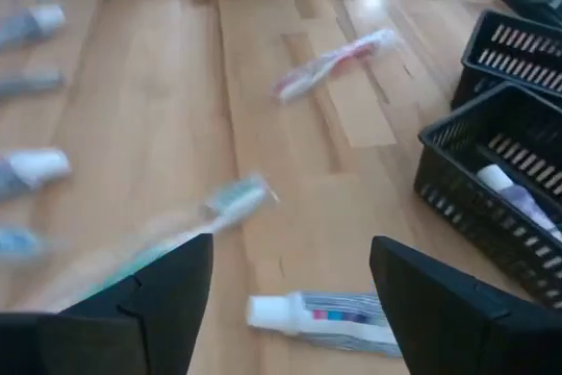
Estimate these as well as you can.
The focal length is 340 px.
- Listing them left to right as the camera sees them, which should I name first, the wrapped toothbrush at pixel (233, 200) or the white toothpaste tube at pixel (322, 311)? Answer in JSON.
- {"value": "the wrapped toothbrush"}
- If the white toothpaste tube at pixel (322, 311) were knocked directly away from the wrapped toothbrush at pixel (233, 200), would it slide toward the right or left edge of the picture? Answer in JSON.
- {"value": "right"}
- If paint floods the photo upward from the bottom, does the wrapped toothbrush at pixel (233, 200) stay clear of it longer than the white toothpaste tube at pixel (322, 311)? Answer in JSON.
- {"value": "yes"}
